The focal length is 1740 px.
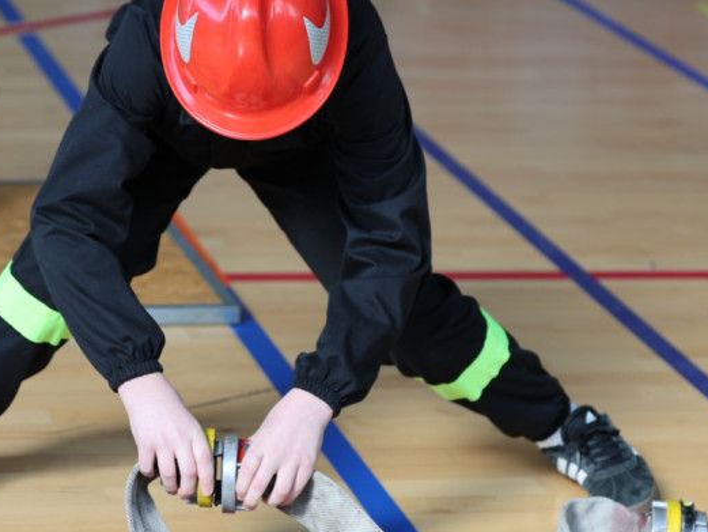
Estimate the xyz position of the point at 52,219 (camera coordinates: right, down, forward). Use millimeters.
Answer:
(-492, -75, 2816)

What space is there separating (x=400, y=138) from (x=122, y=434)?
1.18 meters

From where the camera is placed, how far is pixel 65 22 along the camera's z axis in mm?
6892

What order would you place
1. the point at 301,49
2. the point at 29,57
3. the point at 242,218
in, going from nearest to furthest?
1. the point at 301,49
2. the point at 242,218
3. the point at 29,57

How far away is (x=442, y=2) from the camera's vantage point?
7.67m

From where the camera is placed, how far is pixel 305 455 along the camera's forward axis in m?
2.79

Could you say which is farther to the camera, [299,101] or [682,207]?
[682,207]

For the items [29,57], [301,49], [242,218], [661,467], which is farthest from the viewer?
[29,57]

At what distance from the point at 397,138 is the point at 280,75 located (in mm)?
285

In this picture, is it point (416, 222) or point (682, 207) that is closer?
point (416, 222)

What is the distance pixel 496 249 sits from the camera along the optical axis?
5.02 m

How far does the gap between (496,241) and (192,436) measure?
2.48 meters

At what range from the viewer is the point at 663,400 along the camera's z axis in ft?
13.6

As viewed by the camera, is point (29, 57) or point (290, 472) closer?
point (290, 472)

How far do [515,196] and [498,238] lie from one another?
0.41 m

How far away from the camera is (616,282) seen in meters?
4.87

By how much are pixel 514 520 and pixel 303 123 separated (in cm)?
113

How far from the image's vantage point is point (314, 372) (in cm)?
284

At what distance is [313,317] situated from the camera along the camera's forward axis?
4.44 metres

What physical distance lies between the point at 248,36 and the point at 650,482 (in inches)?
56.3

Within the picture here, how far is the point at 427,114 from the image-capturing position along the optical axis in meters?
6.21

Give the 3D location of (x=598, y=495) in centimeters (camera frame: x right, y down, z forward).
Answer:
(49, 46, 354)

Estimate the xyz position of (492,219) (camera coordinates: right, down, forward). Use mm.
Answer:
(415, -139, 5260)
